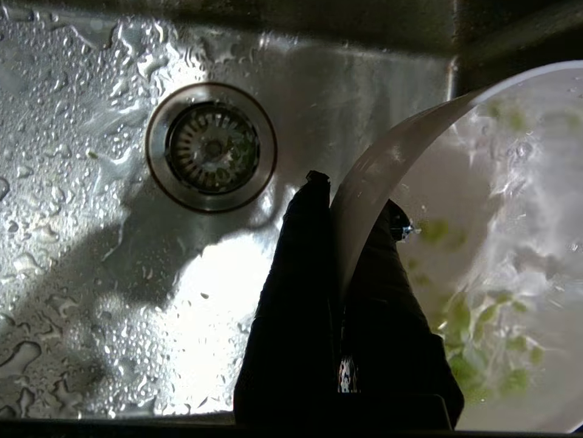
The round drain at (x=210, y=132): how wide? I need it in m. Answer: About 0.114 m across.
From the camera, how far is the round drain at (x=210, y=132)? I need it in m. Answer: The round drain at (x=210, y=132) sits about 0.358 m away.
